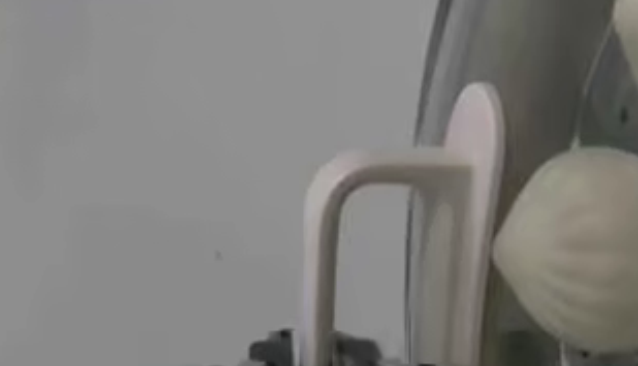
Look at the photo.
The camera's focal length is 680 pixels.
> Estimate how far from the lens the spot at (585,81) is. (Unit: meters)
0.289 m
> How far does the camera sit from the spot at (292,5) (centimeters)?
50.7 cm
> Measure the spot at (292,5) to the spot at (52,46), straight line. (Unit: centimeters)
17.7 cm
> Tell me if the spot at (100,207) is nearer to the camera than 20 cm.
No
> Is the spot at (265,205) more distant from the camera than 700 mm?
No
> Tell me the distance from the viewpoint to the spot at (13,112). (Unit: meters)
0.482 m
